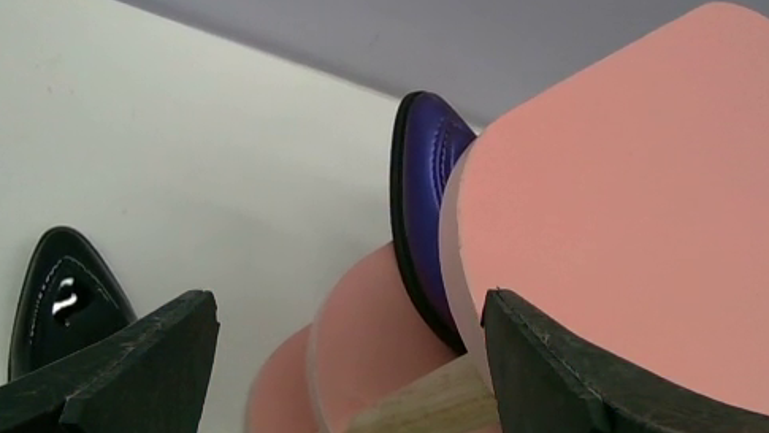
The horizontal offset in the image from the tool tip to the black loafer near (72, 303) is 21.7 cm to the left.
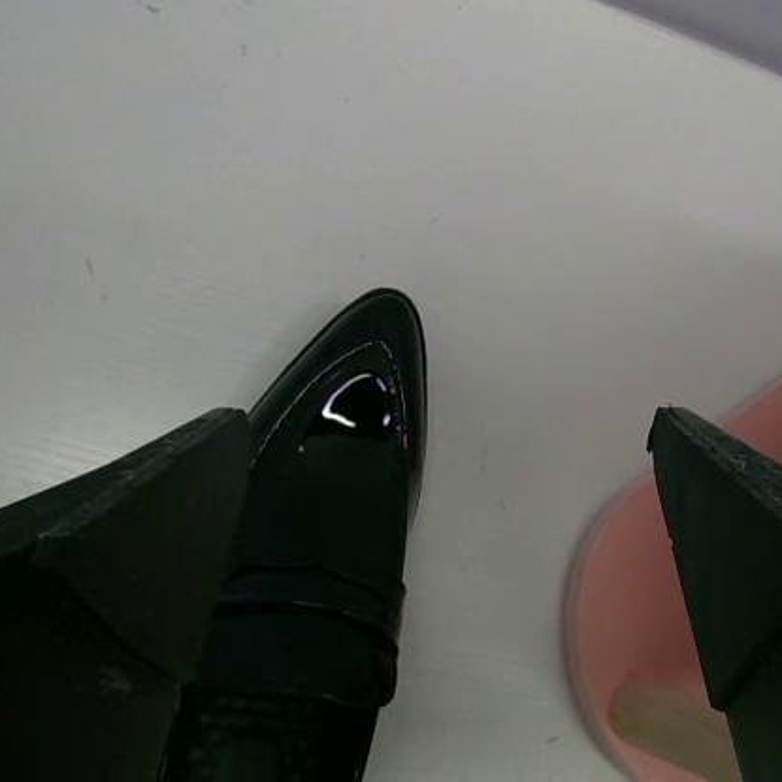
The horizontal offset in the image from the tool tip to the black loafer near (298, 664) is 5.7 cm to the left.
